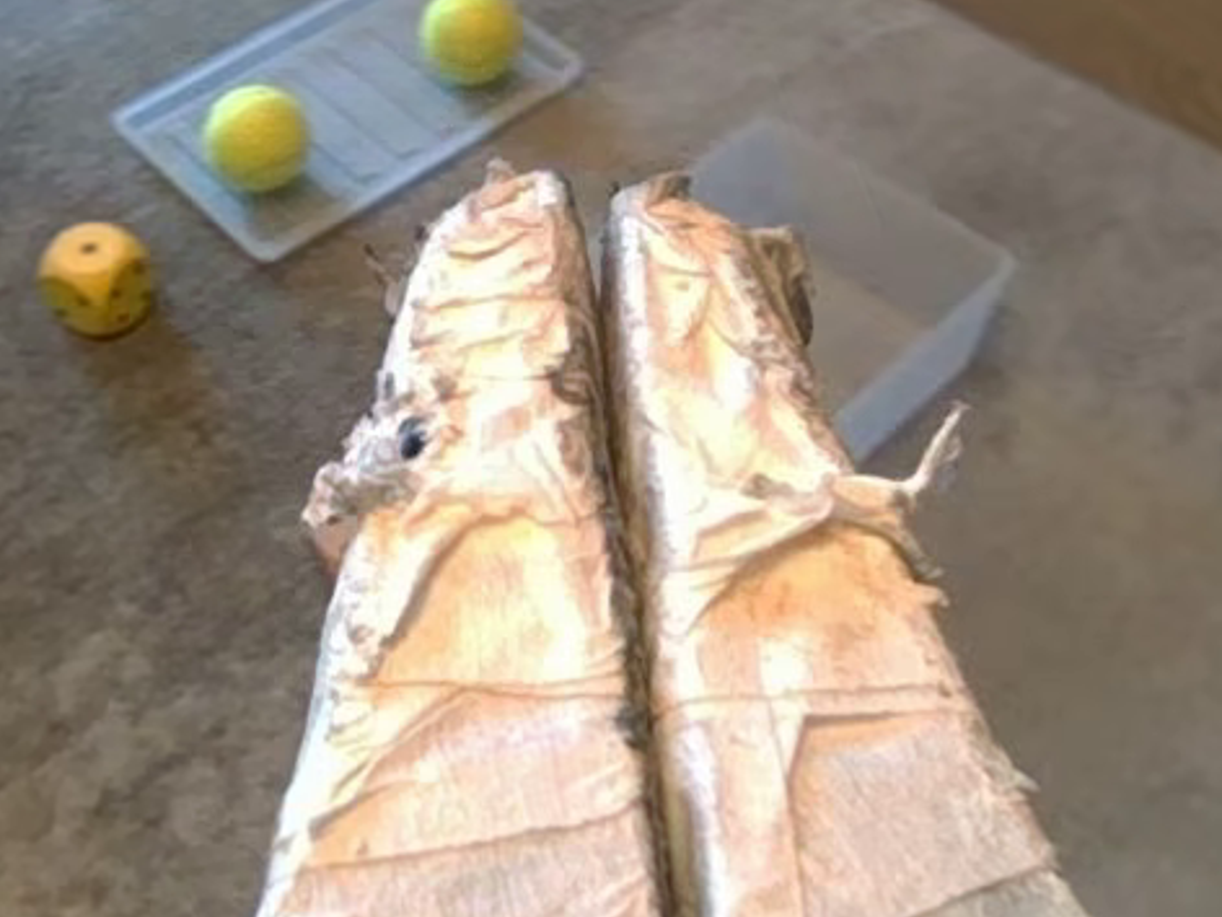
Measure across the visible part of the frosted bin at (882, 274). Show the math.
Physical size ≈ 16.9 cm
Opposite edges: (799, 133), (948, 385)
Size in pixels = √((948 - 799)² + (385 - 133)²) = 293 px
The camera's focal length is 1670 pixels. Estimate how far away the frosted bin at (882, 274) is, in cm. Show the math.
Distance from the camera = focal length × physical size / size in pixels = 1670 × 16.9 / 293 = 96.3 cm
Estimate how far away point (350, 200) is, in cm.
105.3
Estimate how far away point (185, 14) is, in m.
1.20
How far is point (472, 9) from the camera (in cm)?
108.7
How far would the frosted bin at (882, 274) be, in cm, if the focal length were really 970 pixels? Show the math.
Distance from the camera = focal length × physical size / size in pixels = 970 × 16.9 / 293 = 55.9 cm
